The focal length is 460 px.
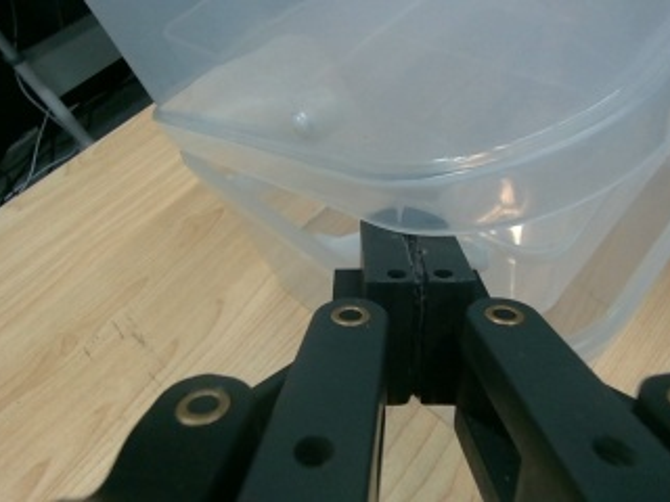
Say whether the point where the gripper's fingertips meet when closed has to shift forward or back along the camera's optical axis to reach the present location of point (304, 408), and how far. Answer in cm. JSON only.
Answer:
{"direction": "back", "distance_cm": 5.0}

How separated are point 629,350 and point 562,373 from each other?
0.170 meters

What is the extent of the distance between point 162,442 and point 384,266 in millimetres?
52

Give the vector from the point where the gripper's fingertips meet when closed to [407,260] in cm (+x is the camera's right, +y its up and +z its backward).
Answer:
(0.3, -0.7, 1.2)

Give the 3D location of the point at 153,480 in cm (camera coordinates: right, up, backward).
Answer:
(-1.9, -2.4, -5.0)

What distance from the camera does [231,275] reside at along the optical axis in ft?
0.931

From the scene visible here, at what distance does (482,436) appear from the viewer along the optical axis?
0.244ft

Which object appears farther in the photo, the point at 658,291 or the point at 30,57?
the point at 30,57

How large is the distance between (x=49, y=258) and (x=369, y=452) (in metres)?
0.355

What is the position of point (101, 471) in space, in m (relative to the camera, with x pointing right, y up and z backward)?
(-0.113, -0.107, -0.228)

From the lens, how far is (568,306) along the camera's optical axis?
21.4 cm

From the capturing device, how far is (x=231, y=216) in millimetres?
315

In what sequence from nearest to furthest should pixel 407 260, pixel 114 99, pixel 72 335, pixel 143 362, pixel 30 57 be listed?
pixel 407 260 < pixel 143 362 < pixel 72 335 < pixel 30 57 < pixel 114 99

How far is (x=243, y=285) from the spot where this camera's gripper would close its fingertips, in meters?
0.183

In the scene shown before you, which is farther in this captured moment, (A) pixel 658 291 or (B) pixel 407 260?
(A) pixel 658 291

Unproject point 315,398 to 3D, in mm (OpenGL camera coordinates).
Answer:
(-2, -19, -59)

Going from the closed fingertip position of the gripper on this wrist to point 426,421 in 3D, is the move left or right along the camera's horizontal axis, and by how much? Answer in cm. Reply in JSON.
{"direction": "right", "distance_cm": 2.8}

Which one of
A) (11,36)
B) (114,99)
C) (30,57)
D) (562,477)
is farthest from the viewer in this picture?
(114,99)

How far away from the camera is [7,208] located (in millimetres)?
393

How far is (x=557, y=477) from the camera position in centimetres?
4.7

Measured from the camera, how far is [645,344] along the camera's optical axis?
19.4 centimetres

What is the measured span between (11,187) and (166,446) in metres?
1.978

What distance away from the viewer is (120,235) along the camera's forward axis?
0.334m

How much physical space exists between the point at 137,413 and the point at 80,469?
3.4 centimetres

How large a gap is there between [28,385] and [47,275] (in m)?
0.086

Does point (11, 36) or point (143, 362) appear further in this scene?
point (11, 36)

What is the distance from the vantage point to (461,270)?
0.088 metres
